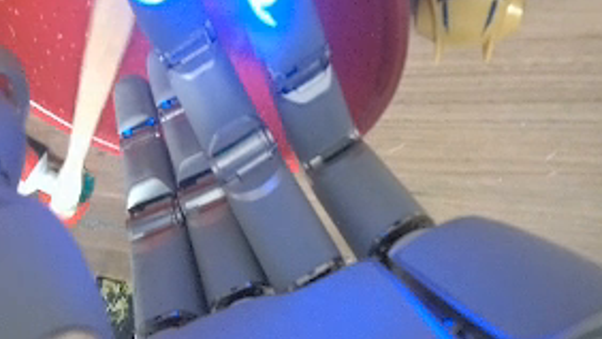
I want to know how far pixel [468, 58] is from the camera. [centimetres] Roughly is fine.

I'd say 20 centimetres.

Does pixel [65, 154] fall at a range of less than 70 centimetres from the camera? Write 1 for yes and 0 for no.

1

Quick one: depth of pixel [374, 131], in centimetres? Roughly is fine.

Maybe 25 centimetres.

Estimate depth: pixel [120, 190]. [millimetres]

It's about 409 millimetres away.

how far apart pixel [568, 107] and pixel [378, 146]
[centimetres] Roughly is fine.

I get 8 centimetres.

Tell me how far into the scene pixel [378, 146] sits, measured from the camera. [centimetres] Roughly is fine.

Around 26 centimetres.

